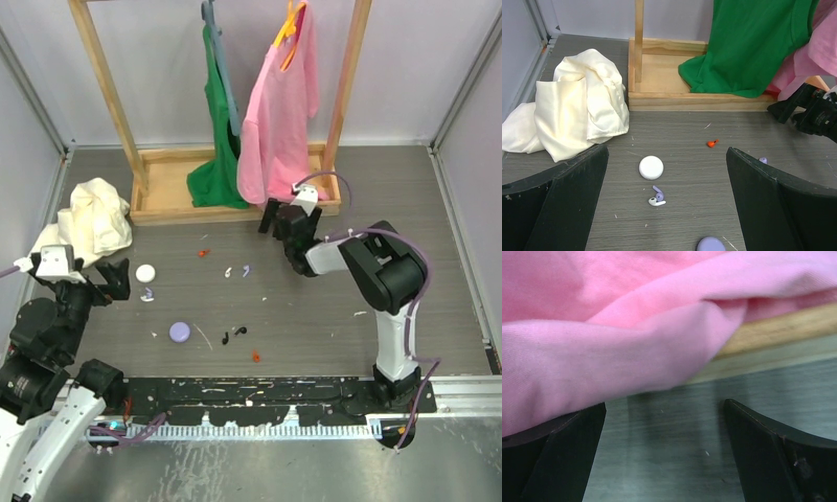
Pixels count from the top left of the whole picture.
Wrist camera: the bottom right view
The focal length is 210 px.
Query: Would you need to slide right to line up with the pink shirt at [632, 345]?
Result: no
